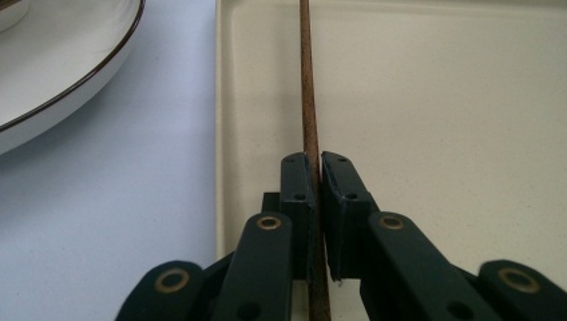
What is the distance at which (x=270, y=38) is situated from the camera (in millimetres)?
168

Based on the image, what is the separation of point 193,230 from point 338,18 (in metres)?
0.159

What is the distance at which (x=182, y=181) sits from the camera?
4.58 inches

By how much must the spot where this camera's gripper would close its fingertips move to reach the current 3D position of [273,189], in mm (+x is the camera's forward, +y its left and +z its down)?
(2, 14, 4)

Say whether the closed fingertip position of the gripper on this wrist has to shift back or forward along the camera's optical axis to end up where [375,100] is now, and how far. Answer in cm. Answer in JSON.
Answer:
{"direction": "forward", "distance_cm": 3.7}

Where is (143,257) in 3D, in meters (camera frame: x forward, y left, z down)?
(0.100, 0.048, 0.033)

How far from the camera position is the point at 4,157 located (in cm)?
11.2

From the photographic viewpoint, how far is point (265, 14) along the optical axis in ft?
0.590

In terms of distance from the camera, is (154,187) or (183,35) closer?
(154,187)

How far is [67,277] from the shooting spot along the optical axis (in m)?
0.094

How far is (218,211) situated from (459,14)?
0.222 m

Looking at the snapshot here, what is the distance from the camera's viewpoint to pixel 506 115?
0.517 feet

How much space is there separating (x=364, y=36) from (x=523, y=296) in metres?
0.165

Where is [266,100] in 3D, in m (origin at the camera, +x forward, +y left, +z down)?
(0.141, 0.008, -0.029)

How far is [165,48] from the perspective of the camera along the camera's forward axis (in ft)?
0.507

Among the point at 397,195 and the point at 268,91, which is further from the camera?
the point at 268,91

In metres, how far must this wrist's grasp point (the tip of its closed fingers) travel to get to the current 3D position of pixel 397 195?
0.040

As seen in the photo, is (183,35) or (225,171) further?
(183,35)

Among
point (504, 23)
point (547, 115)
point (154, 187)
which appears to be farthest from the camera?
point (504, 23)

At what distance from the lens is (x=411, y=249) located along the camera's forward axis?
0.060 meters

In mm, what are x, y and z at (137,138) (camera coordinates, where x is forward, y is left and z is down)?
(124, 63, -10)

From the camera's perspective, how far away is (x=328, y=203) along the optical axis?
8.5 centimetres

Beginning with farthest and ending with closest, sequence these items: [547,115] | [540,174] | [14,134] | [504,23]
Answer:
[504,23] → [547,115] → [540,174] → [14,134]

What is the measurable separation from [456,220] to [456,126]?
0.054m

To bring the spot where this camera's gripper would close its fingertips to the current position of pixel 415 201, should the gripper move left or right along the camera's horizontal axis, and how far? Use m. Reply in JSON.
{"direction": "right", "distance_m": 0.046}

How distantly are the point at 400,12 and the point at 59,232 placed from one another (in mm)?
227

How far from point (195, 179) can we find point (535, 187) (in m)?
0.154
